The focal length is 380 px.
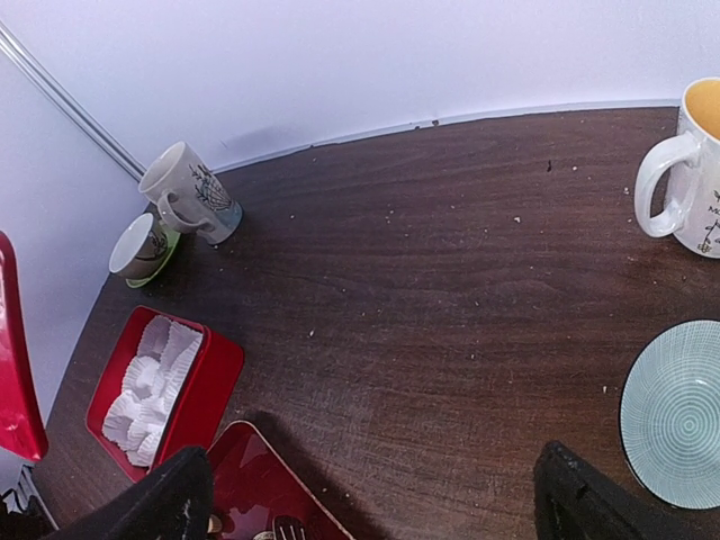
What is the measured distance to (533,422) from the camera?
0.237 m

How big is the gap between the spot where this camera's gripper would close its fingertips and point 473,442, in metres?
0.188

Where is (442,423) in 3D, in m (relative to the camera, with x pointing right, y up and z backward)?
(0.058, -0.117, -0.267)

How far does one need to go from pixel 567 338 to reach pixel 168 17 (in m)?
0.637

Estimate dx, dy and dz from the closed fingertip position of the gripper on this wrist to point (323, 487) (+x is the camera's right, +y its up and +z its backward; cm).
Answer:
(-3.6, -12.5, -18.3)

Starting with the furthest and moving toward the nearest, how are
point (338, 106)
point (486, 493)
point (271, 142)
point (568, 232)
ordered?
point (271, 142) → point (338, 106) → point (568, 232) → point (486, 493)

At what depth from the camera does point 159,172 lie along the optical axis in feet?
1.573

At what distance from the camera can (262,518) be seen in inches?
10.95

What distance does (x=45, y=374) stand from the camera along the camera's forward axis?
558mm

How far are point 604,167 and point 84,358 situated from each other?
33.22 inches

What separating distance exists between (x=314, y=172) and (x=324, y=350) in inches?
10.71

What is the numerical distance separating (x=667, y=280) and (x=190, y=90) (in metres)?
0.694

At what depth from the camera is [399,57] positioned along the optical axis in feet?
1.389

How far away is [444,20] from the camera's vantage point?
1.190 feet

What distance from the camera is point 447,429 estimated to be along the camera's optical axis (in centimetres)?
26.3

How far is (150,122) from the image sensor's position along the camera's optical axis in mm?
641

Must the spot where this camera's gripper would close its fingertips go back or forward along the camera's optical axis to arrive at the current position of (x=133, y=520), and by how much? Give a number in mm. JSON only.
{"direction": "back", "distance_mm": 37}

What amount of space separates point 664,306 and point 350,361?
0.881 ft

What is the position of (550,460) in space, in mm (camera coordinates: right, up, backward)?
(48, -50, -83)

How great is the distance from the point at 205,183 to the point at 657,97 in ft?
1.932

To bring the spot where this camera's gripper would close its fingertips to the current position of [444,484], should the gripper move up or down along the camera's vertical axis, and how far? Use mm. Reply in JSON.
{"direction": "down", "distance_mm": 101}

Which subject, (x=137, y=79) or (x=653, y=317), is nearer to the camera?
(x=653, y=317)

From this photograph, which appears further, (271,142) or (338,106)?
(271,142)

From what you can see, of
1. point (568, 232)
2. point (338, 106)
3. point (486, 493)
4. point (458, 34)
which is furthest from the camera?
point (338, 106)

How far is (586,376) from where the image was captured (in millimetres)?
236

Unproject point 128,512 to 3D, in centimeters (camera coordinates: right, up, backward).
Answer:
(-4.8, -5.0, -5.6)

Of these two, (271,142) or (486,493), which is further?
(271,142)
